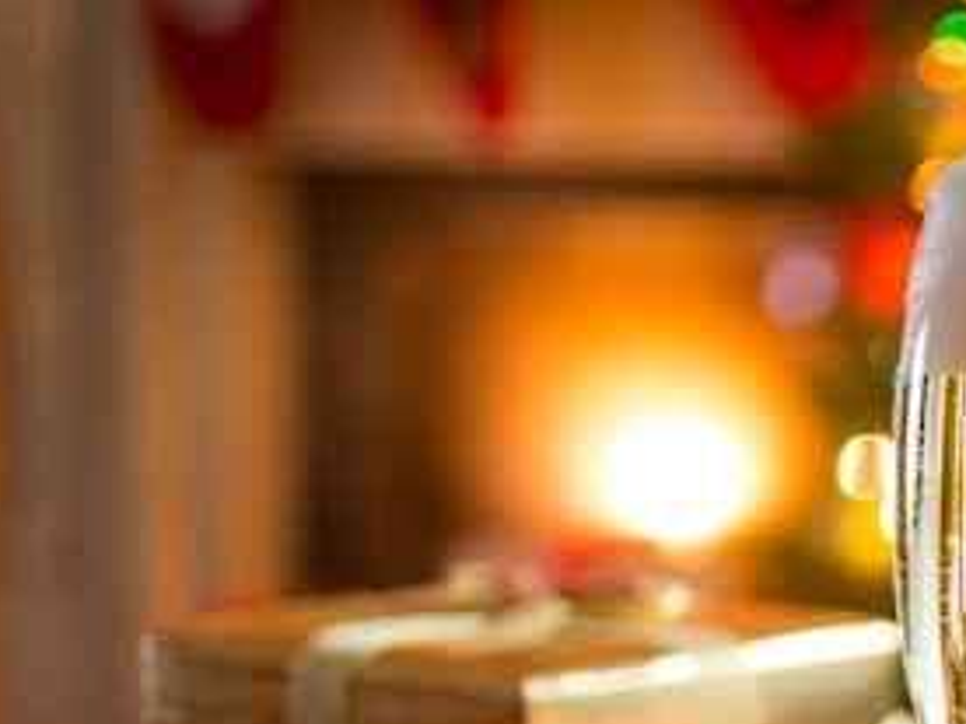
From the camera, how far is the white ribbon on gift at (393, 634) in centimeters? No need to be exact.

Approx. 106 centimeters

